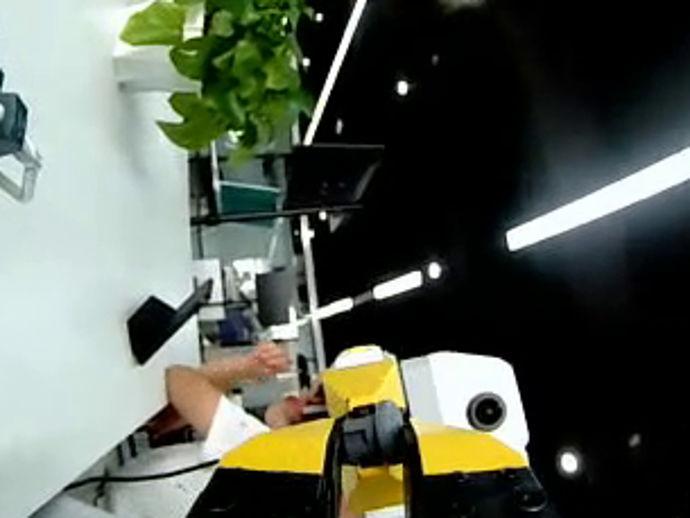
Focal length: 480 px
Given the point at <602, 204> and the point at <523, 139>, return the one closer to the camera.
The point at <602, 204>

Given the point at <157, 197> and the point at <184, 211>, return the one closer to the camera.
The point at <157, 197>

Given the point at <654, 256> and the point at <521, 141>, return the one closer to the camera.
The point at <654, 256>

